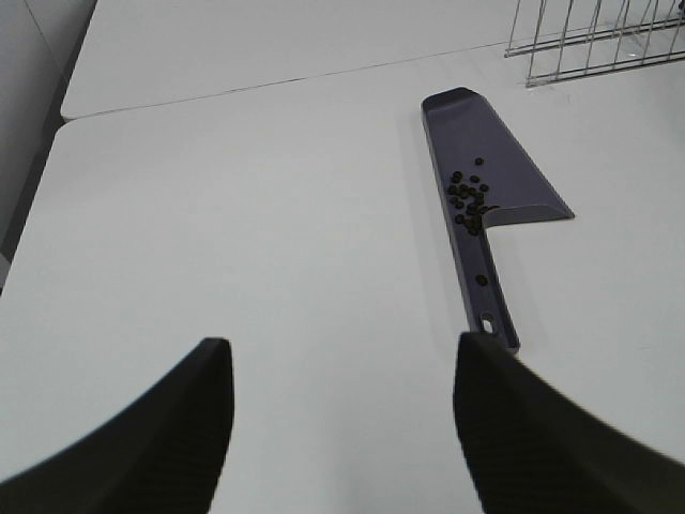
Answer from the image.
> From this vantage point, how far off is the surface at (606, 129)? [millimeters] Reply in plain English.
The estimated depth of the surface at (606, 129) from the camera is 540 millimeters.
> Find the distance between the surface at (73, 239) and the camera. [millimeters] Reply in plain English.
In camera coordinates, the surface at (73, 239) has a depth of 502 millimeters.
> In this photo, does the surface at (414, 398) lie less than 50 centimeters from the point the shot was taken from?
yes
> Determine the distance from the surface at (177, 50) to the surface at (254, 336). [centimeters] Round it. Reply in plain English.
Straight-line distance, the surface at (177, 50) to the surface at (254, 336): 47 centimeters.
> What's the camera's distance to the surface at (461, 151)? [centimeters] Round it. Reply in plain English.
Seen from the camera, the surface at (461, 151) lies at a depth of 52 centimeters.
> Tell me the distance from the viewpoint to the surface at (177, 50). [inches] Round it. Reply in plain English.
The range from the camera to the surface at (177, 50) is 28 inches.
